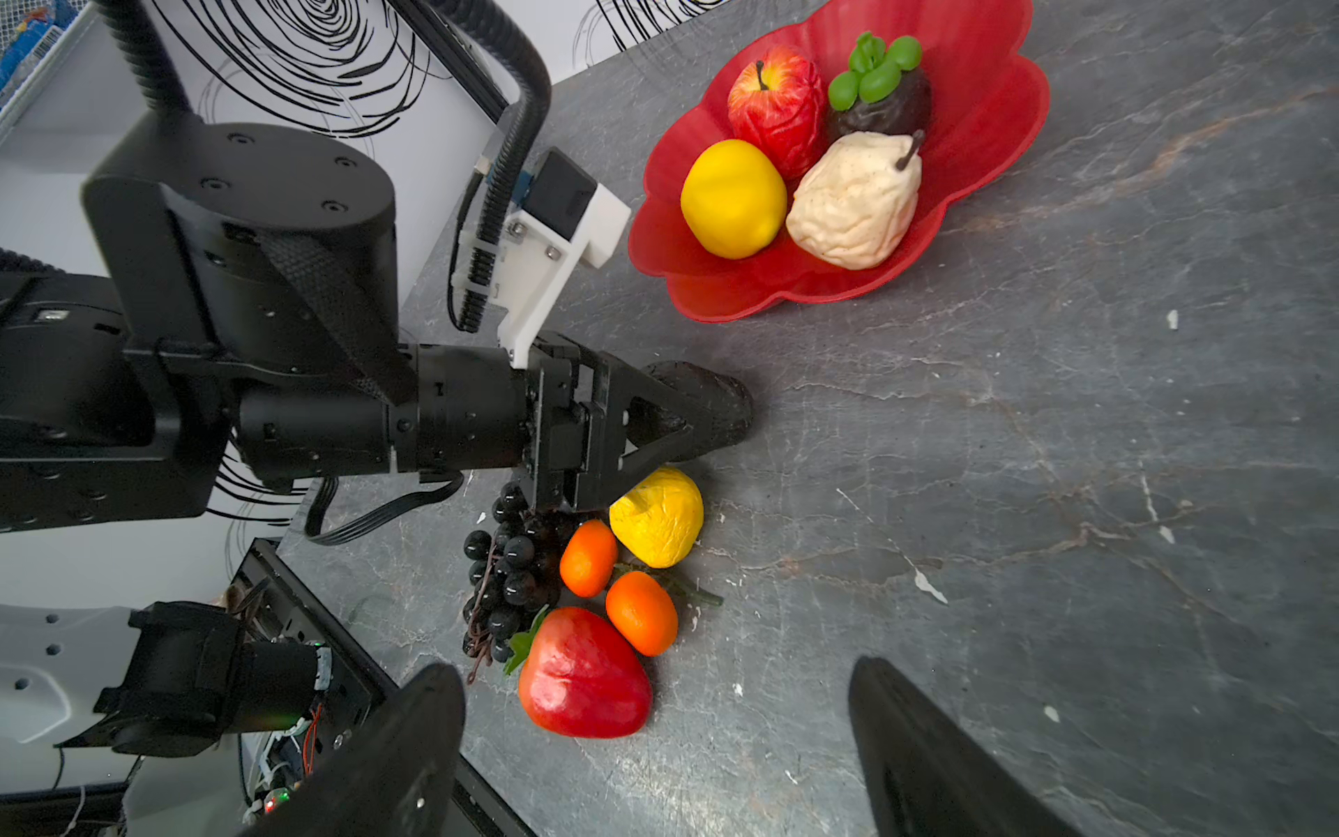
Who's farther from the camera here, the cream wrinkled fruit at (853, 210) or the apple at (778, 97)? apple
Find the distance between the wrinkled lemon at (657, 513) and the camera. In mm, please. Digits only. 253
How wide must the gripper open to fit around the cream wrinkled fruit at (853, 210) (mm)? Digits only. 60
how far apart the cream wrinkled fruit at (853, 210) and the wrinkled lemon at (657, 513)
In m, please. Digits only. 0.178
